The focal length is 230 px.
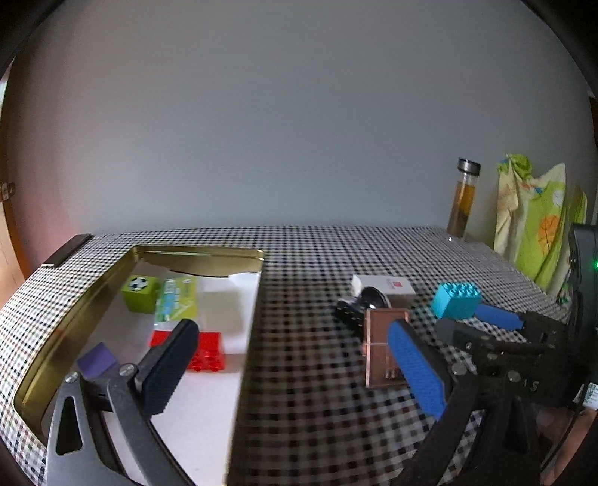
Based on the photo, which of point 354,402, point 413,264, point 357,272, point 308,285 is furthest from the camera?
point 413,264

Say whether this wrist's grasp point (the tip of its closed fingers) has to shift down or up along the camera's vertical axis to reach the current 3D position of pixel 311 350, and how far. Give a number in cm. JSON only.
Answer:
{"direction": "down", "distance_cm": 5.8}

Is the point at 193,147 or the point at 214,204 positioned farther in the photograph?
the point at 214,204

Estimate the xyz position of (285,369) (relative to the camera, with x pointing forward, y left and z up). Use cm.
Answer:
(18.6, 0.6, -10.2)

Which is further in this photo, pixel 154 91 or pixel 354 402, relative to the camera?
pixel 154 91

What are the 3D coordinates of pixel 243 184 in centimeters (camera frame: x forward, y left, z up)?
(45.8, 10.3, 14.7)

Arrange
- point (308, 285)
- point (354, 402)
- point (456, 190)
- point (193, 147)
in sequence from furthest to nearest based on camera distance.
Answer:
point (456, 190) → point (193, 147) → point (308, 285) → point (354, 402)

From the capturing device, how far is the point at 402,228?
52.7 centimetres

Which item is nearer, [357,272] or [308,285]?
[308,285]

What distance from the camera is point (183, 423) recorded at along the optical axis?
0.122 metres

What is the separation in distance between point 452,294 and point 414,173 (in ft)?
1.218

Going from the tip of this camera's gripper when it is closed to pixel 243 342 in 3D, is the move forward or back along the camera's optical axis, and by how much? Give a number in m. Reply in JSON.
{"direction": "forward", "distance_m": 0.073}

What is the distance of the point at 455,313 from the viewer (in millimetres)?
233

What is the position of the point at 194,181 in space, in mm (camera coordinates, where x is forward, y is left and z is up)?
(440, 209, 156)

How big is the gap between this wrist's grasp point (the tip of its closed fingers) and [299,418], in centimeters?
9.2

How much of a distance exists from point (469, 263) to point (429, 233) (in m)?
0.155

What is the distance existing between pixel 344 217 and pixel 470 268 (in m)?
0.309

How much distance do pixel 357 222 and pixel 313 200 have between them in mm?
119

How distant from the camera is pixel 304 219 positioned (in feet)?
1.671

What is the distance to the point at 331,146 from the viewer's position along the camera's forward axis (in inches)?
17.24

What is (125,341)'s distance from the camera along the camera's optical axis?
17.7 cm

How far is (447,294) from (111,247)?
0.590 m

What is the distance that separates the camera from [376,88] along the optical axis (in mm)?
379

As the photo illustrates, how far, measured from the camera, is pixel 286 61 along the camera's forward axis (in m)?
0.340

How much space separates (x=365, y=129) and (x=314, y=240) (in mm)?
270

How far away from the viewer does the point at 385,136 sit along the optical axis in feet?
1.424

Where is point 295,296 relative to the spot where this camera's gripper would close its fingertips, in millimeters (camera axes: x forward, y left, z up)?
(153, -4, -17)
